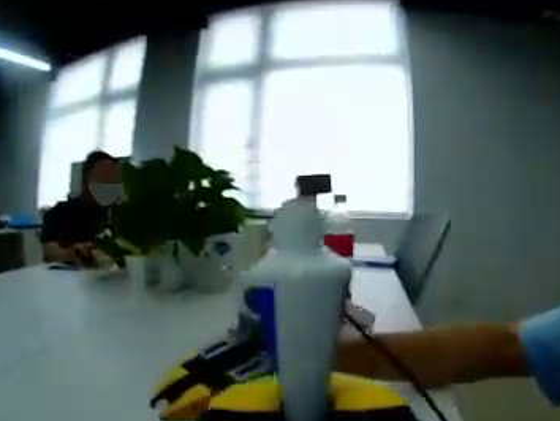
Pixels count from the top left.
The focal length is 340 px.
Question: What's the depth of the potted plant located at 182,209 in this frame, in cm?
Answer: About 83.4 cm

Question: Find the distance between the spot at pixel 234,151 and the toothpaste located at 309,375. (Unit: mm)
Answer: About 2617 mm

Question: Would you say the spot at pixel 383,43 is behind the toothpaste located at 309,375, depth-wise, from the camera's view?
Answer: Yep

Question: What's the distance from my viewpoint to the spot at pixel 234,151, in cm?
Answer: About 261.2 cm

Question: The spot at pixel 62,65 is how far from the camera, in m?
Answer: About 3.246 m

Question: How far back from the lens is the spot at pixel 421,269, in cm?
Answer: About 95.6 cm

